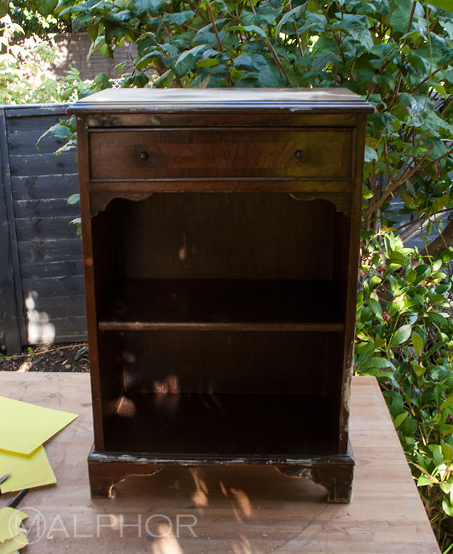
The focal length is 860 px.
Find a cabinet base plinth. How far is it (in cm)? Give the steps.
Position in the image: (150, 465)
Opposite edges: (88, 468), (351, 472)
Size in the image = √((351 − 88)² + (472 − 468)²) = 263 px
True size ≈ 48.8 cm
Distance from the camera = focal length × true size ÷ size in the image = 860 × 48.8 ÷ 263 = 159.6 cm
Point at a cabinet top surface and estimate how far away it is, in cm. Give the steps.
Position in the image: (220, 100)
Opposite edges: (67, 108), (366, 102)
Size in the image = √((366 − 67)² + (108 − 102)²) = 299 px
True size ≈ 50.8 cm
Distance from the camera = focal length × true size ÷ size in the image = 860 × 50.8 ÷ 299 = 146.1 cm
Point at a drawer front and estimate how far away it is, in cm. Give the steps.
Position in the image: (220, 154)
Opposite edges: (90, 154), (352, 152)
Size in the image = √((352 − 90)² + (154 − 152)²) = 262 px
True size ≈ 44.1 cm
Distance from the camera = focal length × true size ÷ size in the image = 860 × 44.1 ÷ 262 = 144.8 cm
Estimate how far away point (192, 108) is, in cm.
141.5
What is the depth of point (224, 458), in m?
1.582
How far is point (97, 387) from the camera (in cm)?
157.0
